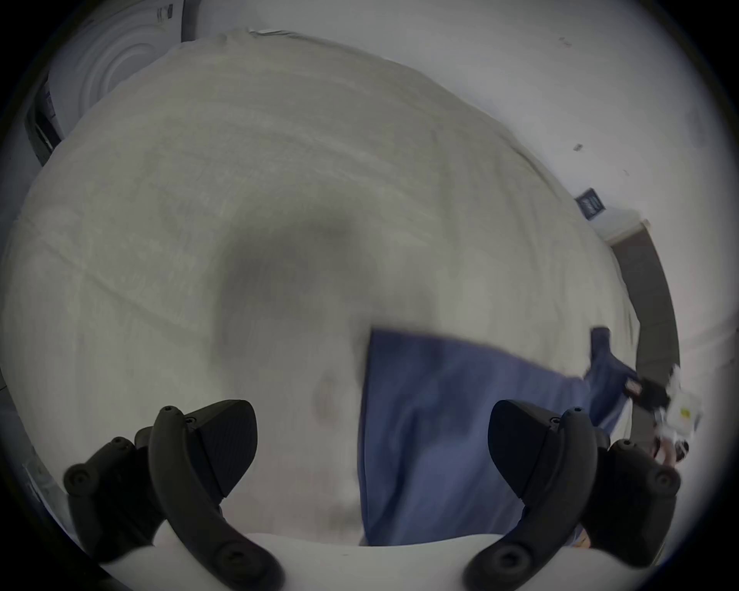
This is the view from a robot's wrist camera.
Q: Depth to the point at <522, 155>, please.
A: 16.4in
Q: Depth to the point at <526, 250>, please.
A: 10.1in
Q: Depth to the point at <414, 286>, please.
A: 6.8in
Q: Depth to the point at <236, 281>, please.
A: 5.1in
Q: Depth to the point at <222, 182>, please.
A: 5.6in
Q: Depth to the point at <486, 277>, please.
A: 8.2in
